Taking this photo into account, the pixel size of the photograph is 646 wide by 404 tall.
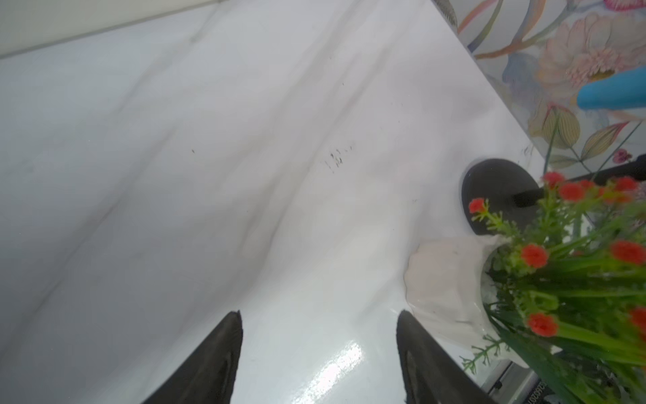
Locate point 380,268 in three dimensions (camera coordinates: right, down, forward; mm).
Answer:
(60, 67, 227)

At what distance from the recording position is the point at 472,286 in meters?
0.16

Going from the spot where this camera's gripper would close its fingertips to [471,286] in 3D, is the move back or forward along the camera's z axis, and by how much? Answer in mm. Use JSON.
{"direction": "forward", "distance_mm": 65}

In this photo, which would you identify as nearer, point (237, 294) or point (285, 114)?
point (237, 294)

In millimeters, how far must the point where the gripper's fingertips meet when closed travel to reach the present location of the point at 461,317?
130

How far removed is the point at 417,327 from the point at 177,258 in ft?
0.61

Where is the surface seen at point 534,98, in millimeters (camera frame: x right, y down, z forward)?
(341, -146, 359)

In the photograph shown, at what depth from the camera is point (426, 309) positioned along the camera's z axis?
201mm

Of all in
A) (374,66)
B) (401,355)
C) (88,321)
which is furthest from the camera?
(374,66)

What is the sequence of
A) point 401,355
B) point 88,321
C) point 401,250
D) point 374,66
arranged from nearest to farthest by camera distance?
point 401,355 < point 88,321 < point 401,250 < point 374,66

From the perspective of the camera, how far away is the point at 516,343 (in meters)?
0.14

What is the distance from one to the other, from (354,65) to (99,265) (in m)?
0.32

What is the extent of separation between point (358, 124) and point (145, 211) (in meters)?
0.23

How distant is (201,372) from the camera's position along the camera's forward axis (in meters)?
0.07

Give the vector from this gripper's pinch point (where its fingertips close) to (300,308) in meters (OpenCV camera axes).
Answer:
(-0.017, 0.042, 0.106)

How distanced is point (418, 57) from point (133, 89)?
341 millimetres

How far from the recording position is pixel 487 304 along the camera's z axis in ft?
0.54

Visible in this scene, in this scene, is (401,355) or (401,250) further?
(401,250)

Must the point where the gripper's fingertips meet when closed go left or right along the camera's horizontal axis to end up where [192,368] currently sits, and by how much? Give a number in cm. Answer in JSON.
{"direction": "left", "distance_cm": 3.7}

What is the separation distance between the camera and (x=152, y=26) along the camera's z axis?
23.4 cm

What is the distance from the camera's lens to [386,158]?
0.26 metres

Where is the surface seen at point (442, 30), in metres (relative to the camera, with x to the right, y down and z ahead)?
(0.185, -0.235, 0.341)

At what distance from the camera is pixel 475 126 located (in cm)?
30.8

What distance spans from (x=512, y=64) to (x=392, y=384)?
0.46 metres

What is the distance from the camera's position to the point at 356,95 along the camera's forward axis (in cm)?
27.3

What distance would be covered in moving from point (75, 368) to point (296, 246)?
0.570ft
